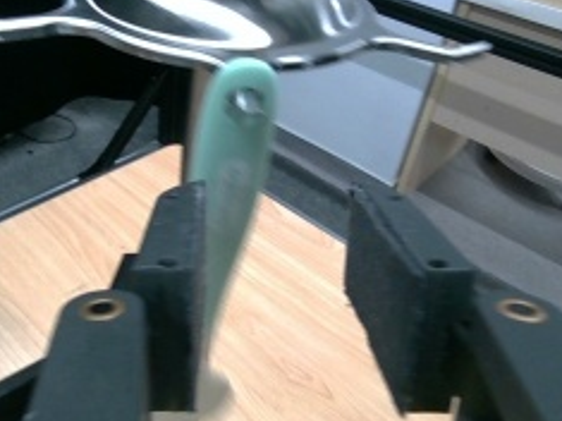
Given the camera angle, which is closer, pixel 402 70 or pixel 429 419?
pixel 429 419

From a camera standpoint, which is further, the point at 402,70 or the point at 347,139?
the point at 347,139

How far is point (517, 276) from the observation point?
5.227 ft

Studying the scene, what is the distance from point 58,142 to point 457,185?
4.723 ft

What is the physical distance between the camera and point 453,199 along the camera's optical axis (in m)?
1.85

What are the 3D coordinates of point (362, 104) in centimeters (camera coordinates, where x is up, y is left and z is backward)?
(33.6, -25.1, -165.4)

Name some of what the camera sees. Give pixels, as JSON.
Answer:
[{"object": "green utensil", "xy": [233, 180]}]

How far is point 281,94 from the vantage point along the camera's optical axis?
6.040 feet

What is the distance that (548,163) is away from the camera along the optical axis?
142.0 centimetres

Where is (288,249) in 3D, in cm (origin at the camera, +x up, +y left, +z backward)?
(-4.8, -0.7, -64.2)

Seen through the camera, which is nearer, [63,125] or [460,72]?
[460,72]

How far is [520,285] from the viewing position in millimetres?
1565

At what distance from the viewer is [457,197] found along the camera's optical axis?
1.86 meters

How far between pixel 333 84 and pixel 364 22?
1599 millimetres

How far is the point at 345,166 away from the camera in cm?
179.7

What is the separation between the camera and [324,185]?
183.0 centimetres

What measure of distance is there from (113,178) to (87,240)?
12.5cm

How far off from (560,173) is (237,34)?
1.49 metres
